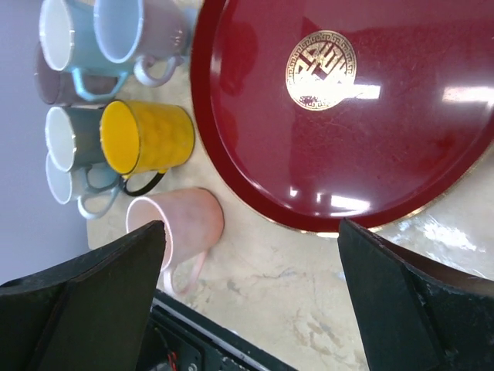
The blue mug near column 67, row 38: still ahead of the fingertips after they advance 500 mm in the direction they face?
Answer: no
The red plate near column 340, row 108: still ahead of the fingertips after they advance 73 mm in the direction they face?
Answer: yes
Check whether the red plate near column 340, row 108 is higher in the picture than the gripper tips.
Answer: yes
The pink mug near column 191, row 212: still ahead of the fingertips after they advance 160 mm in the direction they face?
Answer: no
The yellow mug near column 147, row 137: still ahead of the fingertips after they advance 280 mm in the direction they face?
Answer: no
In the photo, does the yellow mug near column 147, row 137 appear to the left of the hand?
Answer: yes
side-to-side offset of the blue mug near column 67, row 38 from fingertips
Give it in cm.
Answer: left by 20.9 cm
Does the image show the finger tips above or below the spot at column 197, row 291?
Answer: above
